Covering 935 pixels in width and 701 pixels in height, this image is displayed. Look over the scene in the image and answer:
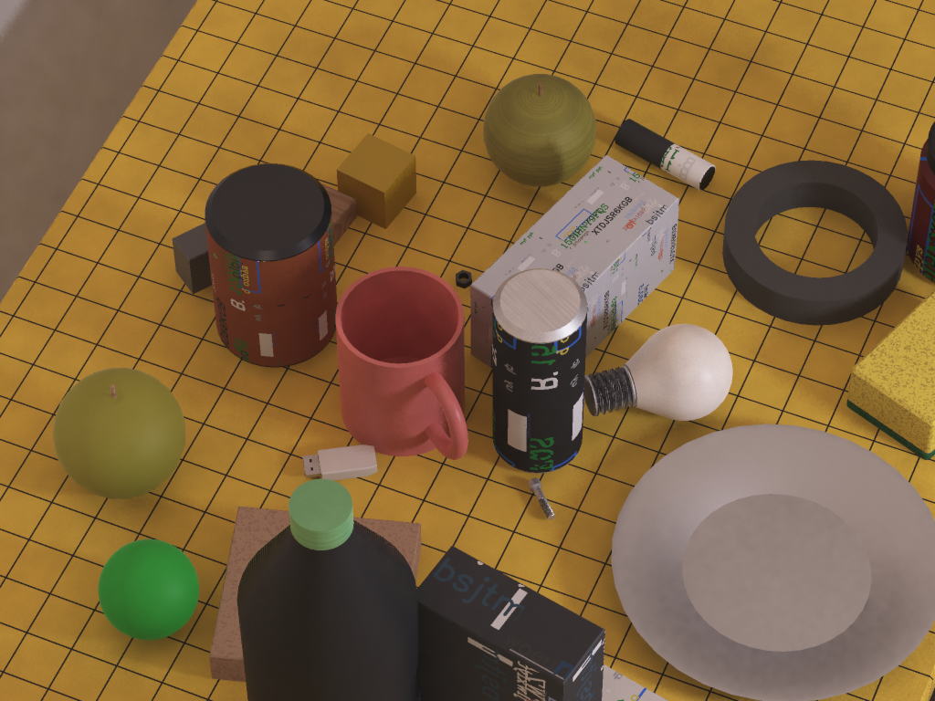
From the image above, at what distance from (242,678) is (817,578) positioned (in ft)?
1.093

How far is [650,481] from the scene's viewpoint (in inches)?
75.47

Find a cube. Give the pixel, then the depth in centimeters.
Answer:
(378,180), 203.2 centimeters

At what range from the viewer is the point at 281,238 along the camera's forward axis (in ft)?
6.259

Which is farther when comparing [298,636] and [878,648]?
[878,648]

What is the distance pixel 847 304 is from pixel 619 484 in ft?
0.609

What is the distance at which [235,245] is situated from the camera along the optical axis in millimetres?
1906

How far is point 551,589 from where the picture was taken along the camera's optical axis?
1.891 meters

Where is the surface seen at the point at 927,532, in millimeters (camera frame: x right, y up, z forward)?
(264, -105, 1894)

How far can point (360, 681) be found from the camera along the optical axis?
159.7 cm

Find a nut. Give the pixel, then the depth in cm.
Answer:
(463, 276), 202.9 cm

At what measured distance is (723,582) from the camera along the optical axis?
74.34 inches

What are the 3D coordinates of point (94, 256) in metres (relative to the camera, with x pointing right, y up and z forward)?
(-0.231, 0.058, 2.042)

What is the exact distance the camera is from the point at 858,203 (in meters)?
2.040

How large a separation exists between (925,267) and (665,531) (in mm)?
253

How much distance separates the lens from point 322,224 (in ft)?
6.286

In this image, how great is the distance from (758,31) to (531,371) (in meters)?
0.401

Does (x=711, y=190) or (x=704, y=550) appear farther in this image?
(x=711, y=190)
